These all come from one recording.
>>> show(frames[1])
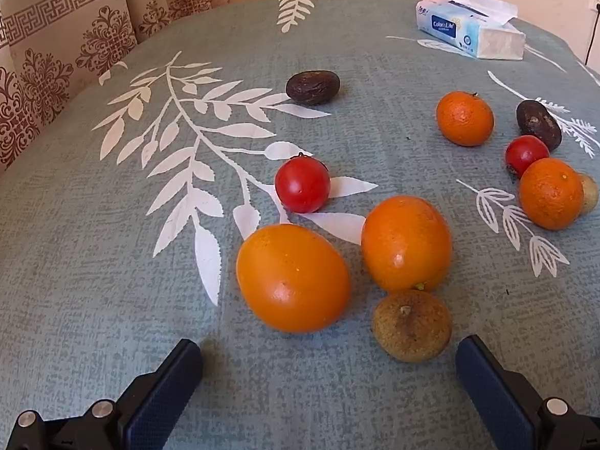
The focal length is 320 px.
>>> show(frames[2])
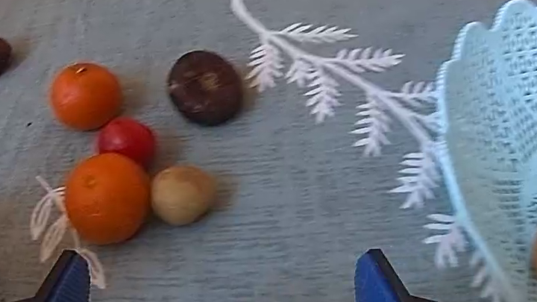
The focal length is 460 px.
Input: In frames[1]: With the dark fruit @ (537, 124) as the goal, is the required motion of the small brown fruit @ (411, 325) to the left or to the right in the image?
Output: right
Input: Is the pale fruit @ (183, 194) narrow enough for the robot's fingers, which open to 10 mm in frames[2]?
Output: Nope.
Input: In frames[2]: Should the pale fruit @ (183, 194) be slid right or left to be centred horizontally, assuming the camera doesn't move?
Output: right
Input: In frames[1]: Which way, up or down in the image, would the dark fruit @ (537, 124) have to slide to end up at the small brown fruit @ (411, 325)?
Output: down
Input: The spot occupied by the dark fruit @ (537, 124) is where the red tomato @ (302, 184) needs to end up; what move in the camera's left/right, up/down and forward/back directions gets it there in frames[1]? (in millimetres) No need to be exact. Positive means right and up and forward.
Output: (158, 59, 31)
